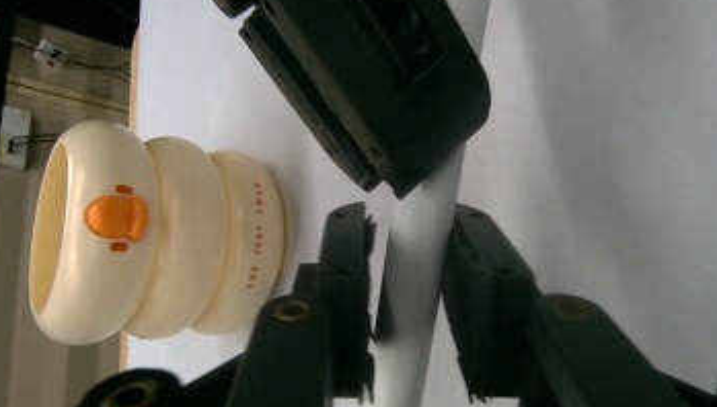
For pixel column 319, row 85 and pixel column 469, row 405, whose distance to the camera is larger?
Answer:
Pixel column 469, row 405 is more distant.
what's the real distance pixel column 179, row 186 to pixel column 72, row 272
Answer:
Somewhere around 5.3cm.
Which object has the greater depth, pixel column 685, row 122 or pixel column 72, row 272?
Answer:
I think pixel column 72, row 272.
